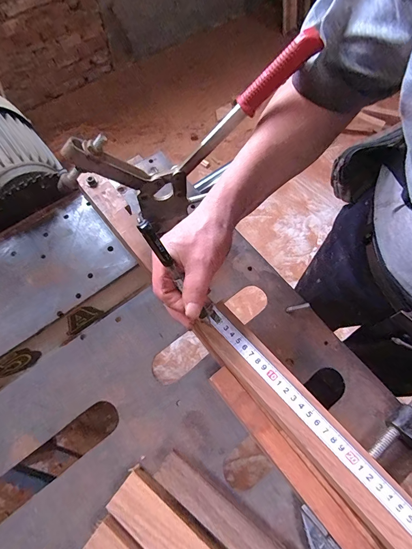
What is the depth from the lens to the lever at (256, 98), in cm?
35.1
